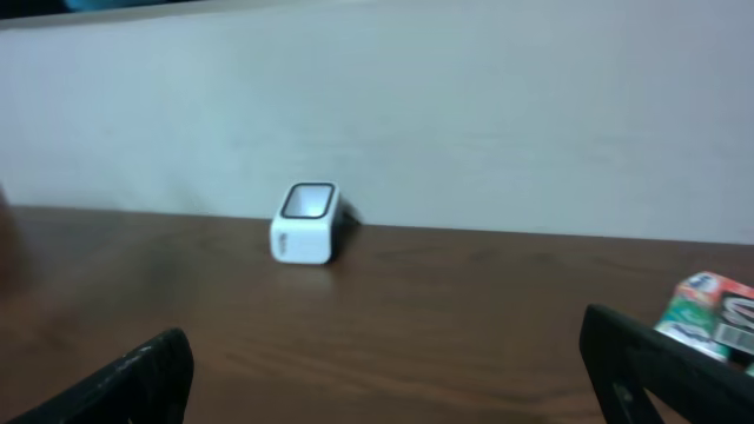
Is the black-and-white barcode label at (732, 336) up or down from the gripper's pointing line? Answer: Shift down.
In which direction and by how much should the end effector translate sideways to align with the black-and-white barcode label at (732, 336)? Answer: Estimate: 31.2 cm right.
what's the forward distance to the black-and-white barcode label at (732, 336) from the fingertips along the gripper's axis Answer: About 18.6 cm.
